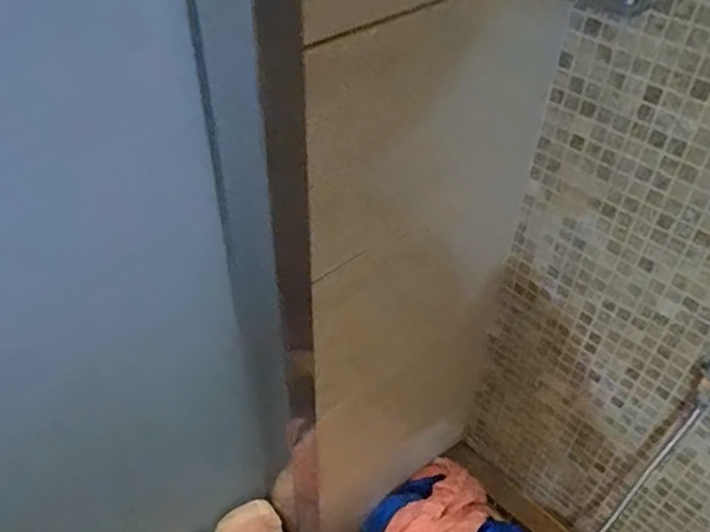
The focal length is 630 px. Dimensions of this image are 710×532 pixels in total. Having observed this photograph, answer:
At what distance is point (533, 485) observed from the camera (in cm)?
141.8

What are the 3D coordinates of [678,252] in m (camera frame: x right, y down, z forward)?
(0.470, -0.019, 0.920)

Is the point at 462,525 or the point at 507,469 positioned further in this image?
the point at 507,469

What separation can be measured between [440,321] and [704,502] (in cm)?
54.5

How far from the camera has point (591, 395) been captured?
45.76 inches

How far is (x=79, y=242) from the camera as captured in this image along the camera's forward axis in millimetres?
558

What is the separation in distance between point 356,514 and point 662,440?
0.626m

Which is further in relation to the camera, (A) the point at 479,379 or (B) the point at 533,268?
(A) the point at 479,379

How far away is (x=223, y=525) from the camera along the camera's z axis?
1.056 meters

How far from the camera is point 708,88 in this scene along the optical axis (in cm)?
80.6

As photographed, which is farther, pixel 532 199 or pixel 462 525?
pixel 462 525

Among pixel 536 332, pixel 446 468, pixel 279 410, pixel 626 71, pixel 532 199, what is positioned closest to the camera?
pixel 626 71

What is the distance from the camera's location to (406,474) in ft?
4.486

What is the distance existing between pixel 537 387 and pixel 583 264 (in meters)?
0.348

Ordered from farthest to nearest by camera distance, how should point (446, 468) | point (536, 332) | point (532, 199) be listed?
1. point (446, 468)
2. point (536, 332)
3. point (532, 199)

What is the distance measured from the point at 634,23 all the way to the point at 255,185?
0.551 meters

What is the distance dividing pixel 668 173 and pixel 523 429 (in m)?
0.705

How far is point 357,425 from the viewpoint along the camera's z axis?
1.166 m

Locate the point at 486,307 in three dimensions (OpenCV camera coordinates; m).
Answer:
(0.250, 0.081, 1.206)

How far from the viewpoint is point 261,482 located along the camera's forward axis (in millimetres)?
1047

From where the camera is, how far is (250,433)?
0.968 meters

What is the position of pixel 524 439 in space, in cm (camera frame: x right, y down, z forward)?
(37.8, 38.9, 139.9)

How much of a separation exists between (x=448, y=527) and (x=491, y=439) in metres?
0.286
